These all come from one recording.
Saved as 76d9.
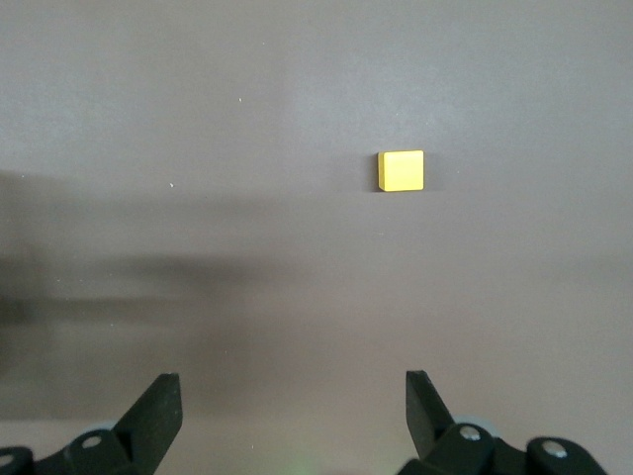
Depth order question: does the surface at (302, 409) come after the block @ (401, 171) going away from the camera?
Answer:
Yes.
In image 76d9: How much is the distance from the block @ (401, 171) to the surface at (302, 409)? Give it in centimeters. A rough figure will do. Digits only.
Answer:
40
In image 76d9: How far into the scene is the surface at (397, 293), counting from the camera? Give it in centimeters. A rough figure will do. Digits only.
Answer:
57
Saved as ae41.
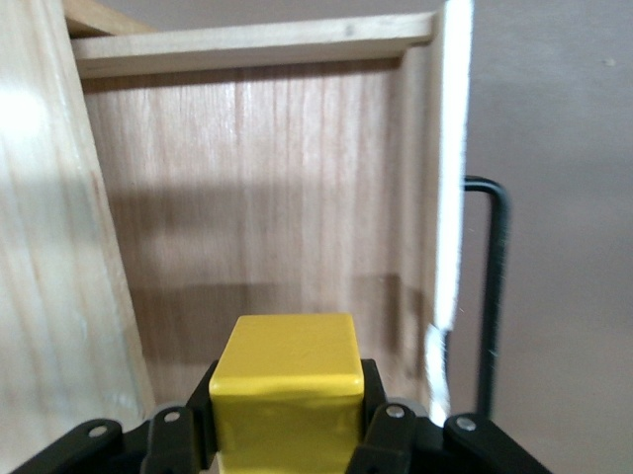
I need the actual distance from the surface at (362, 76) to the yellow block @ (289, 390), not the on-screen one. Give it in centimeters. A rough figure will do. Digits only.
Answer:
15
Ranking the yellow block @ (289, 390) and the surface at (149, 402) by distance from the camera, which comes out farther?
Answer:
surface at (149, 402)
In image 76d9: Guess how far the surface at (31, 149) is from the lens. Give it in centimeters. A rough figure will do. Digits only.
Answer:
53
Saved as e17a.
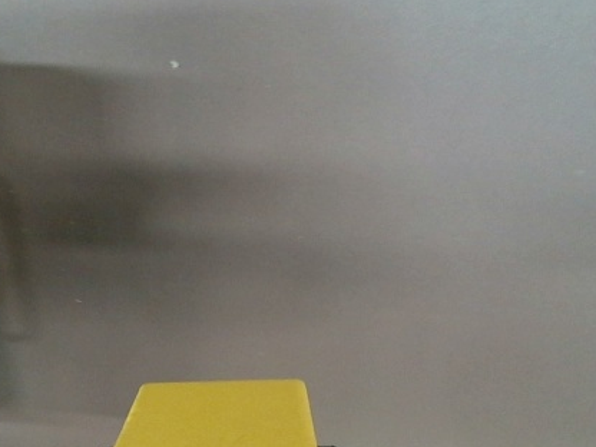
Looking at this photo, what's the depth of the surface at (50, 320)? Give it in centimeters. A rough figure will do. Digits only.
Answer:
52
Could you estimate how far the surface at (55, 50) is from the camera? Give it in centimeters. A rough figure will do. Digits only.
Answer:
41
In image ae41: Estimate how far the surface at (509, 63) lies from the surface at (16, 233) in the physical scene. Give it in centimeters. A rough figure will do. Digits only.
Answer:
35
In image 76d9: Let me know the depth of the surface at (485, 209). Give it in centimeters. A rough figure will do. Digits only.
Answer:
54
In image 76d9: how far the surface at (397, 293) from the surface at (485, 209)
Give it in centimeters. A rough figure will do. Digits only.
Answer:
17
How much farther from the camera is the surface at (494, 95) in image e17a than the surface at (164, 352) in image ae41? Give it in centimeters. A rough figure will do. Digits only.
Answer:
15
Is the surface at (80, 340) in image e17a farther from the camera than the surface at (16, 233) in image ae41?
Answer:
Yes.
